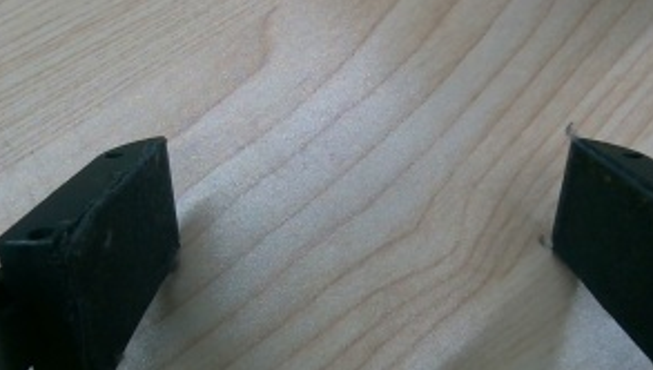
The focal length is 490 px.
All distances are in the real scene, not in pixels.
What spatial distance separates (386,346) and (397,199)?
0.031m

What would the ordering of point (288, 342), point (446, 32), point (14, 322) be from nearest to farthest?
point (14, 322) < point (288, 342) < point (446, 32)

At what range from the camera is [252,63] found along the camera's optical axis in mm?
119

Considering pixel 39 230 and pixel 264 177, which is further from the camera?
pixel 264 177

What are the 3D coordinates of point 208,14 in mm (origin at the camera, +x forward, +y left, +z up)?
(126, 31, 44)

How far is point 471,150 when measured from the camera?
0.110 m

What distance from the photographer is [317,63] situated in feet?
0.392

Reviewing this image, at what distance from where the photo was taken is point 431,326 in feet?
0.310

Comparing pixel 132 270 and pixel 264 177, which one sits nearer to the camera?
pixel 132 270

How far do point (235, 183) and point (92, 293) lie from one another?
43 mm

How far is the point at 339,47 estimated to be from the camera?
0.121 metres

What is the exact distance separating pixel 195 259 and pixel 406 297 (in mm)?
44

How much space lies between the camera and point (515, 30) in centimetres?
12.4

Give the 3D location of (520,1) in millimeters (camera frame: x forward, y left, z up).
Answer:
(128, -52, 49)

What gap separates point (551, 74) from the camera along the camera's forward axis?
118mm

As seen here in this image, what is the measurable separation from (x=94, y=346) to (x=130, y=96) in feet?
0.216

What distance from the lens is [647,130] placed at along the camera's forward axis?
11.2 cm

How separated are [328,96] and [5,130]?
0.075m

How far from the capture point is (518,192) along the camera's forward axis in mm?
106

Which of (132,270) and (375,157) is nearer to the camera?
(132,270)

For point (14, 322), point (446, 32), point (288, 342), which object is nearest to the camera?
point (14, 322)

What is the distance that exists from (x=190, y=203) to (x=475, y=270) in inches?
2.43

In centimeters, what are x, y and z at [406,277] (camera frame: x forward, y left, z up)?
(9.8, -1.6, -1.9)
